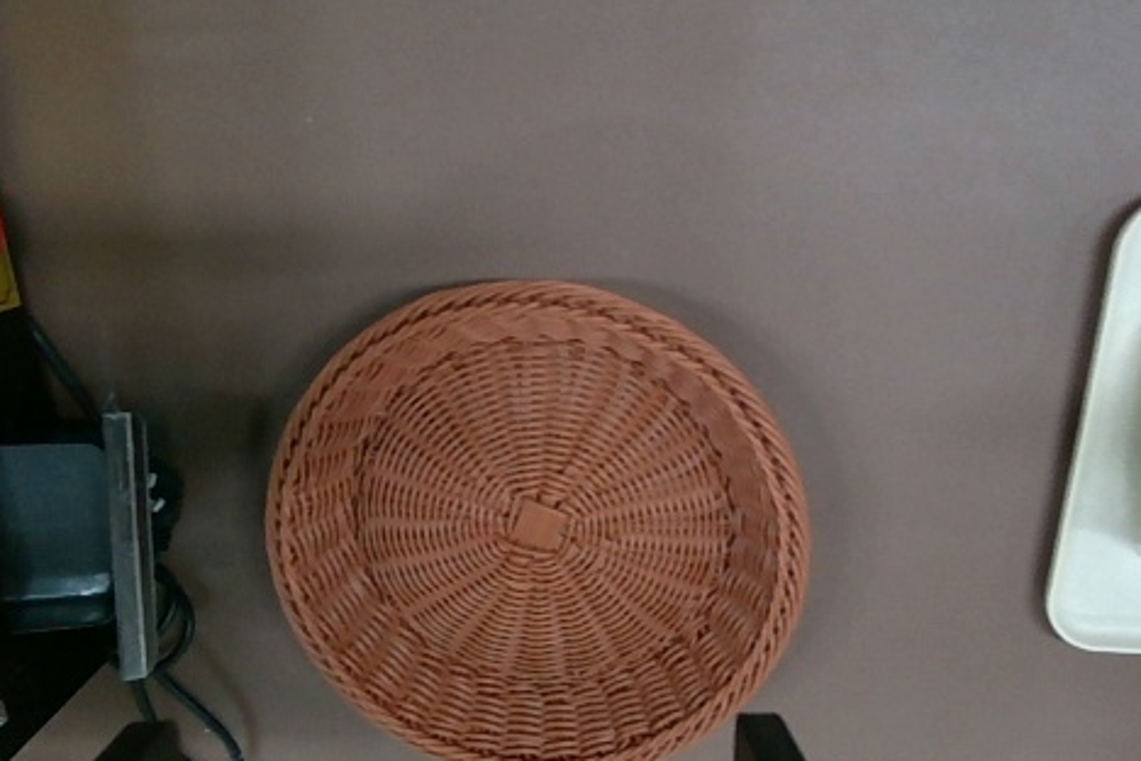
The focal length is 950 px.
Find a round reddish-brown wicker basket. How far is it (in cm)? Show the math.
Pixel: (540, 510)
Edge pixels: (266, 529), (805, 529)
Apparent size = 805 - 266 = 539 px
Actual size: about 28.8 cm
Distance = focal length * actual size / apparent size = 950 * 28.8 / 539 = 50.8 cm
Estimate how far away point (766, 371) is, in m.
0.53
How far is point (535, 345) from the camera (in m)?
0.51
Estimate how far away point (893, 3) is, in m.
0.46
